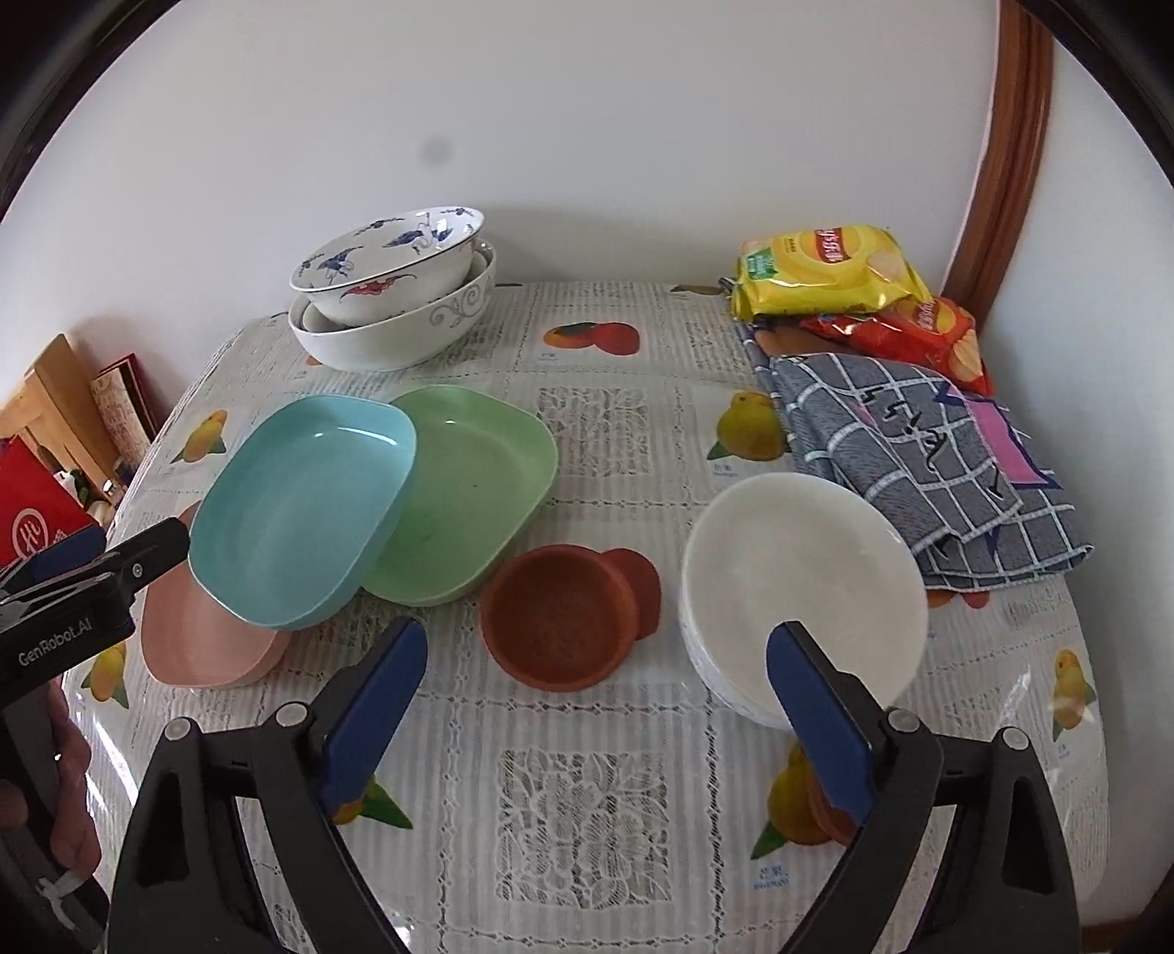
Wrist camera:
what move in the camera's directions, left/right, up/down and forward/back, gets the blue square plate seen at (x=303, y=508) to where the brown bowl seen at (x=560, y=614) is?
6 inches right, then 2 inches down, then 1 inch back

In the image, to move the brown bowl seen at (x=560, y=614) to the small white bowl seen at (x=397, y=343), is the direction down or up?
Up

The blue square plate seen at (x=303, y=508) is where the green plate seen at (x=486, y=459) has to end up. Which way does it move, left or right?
Left

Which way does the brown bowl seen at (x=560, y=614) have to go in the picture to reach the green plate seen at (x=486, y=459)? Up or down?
Up

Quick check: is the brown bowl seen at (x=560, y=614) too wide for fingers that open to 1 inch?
Yes

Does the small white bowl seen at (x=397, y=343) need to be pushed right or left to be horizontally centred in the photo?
Right

